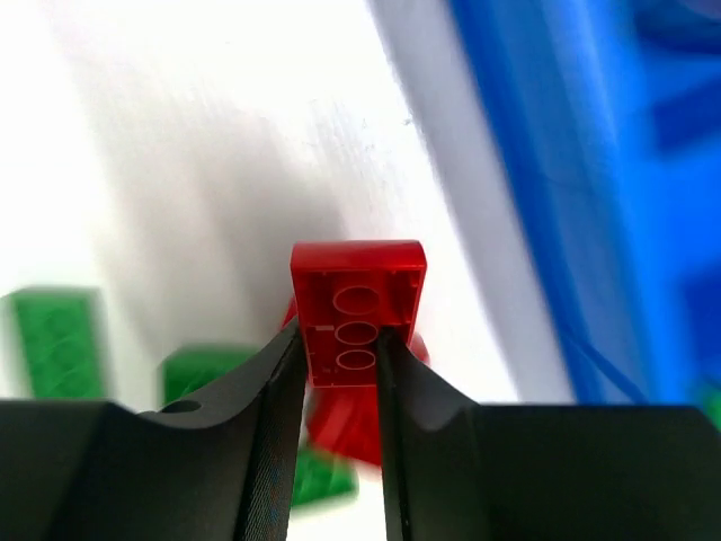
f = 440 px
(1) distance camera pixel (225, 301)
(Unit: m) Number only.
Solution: 0.208
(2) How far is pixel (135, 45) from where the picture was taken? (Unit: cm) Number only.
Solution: 17.1
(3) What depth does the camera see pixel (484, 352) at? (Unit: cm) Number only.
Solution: 22.8
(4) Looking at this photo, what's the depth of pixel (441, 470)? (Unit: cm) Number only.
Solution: 4.7
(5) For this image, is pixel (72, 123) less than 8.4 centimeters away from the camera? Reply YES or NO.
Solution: NO.
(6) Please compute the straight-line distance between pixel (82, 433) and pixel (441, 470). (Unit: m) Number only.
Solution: 0.034
